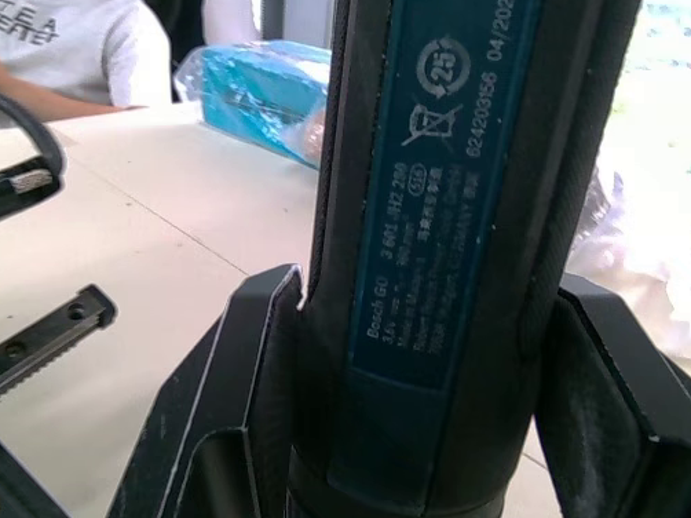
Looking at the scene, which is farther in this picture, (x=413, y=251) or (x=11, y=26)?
(x=11, y=26)

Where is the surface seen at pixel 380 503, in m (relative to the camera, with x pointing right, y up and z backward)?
(0.005, -0.037, -0.081)

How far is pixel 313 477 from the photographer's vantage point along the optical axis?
8.6 centimetres

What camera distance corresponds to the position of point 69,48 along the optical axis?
92.0 centimetres

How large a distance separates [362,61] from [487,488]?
6.4 centimetres

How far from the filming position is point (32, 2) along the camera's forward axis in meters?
0.94

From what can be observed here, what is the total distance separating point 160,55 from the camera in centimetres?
93.5

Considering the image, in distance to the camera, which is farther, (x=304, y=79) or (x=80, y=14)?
(x=80, y=14)

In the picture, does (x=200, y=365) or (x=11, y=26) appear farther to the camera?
(x=11, y=26)

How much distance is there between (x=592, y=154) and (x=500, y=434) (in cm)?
4.0

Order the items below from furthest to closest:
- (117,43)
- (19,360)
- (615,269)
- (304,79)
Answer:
1. (117,43)
2. (304,79)
3. (615,269)
4. (19,360)

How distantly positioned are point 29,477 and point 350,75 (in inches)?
5.22

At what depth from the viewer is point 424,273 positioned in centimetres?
6.6

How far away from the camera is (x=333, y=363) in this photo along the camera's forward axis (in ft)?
0.25

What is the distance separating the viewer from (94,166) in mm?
509

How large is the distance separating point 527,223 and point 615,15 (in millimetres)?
24

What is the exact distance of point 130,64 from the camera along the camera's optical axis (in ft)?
2.97

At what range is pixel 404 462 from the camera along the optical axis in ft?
0.25

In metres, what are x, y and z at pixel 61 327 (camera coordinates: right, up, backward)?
(-0.084, -0.020, -0.155)

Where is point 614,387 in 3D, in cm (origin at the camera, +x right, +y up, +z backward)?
(3.1, -1.5, -6.3)

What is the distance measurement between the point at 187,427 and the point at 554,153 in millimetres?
52

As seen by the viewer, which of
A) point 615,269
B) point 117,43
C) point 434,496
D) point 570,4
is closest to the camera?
point 570,4

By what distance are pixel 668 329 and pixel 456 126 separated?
26.8cm
